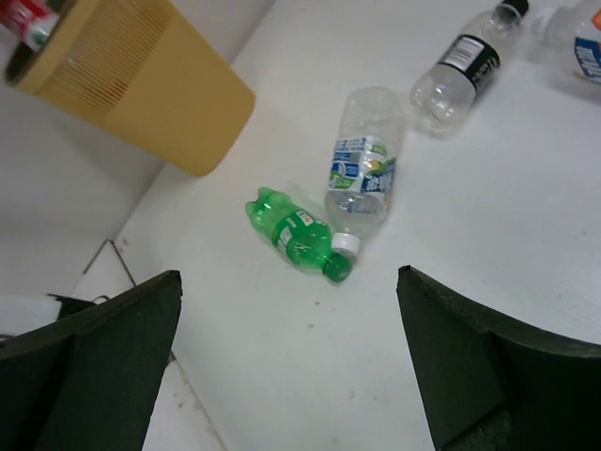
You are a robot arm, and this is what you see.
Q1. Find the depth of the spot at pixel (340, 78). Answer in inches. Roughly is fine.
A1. The depth is 22 in.

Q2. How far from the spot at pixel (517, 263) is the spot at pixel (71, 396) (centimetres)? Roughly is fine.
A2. Around 35 cm.

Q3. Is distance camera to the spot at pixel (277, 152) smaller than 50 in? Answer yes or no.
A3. Yes

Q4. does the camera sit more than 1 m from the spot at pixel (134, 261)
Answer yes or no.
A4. No

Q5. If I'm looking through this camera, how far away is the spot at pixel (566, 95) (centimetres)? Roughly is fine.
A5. Roughly 36 cm.

